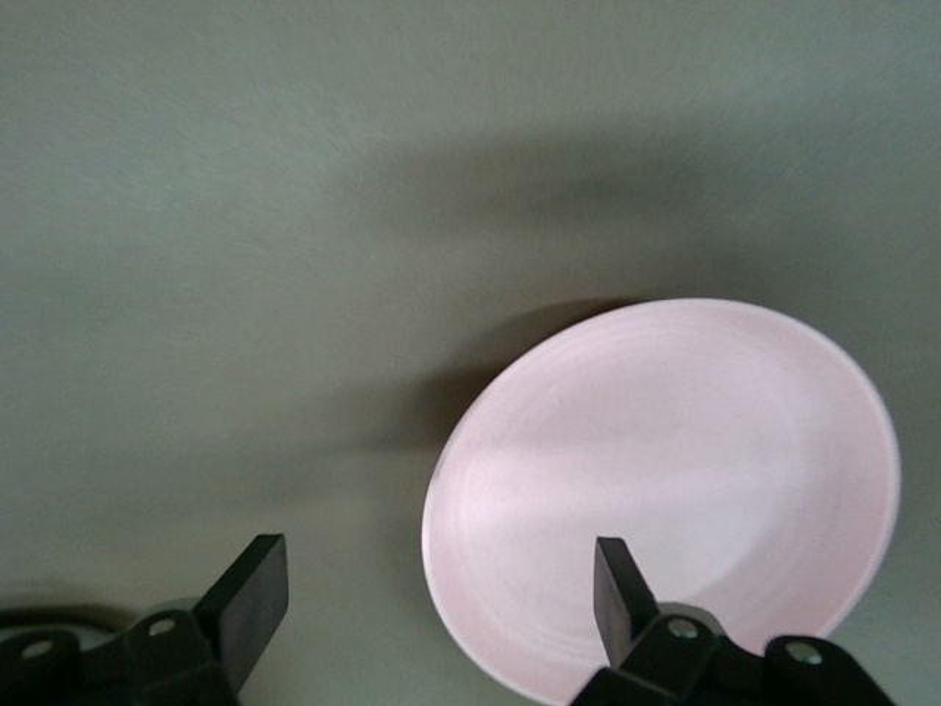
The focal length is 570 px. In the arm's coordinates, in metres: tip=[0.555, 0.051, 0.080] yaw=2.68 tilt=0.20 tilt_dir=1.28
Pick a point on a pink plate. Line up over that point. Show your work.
Pink plate: pixel (677, 486)
Going straight down, the gripper lands at: (443, 469)
Error right in the image ~ 0.105 m
Error up in the image ~ -0.024 m
Image right, in the arm's axes = (cos(yaw), sin(yaw)) = (cos(2.68), sin(2.68)) = (-0.895, 0.445)
Image up, in the arm's axes = (-sin(yaw), cos(yaw)) = (-0.445, -0.895)
Move = error right * image right + error up * image up = 0.105 * (-0.895, 0.445) + (-0.024) * (-0.445, -0.895) = (-0.083, 0.068) m
Target = tip + move = (0.555, 0.051) + (-0.083, 0.068) = (0.472, 0.119) m
Distance to move = sqrt((-0.083)**2 + 0.068**2) = 0.107 m
Lined up before moving (within 0.02 m)? 0.107 >= 0.02, so no
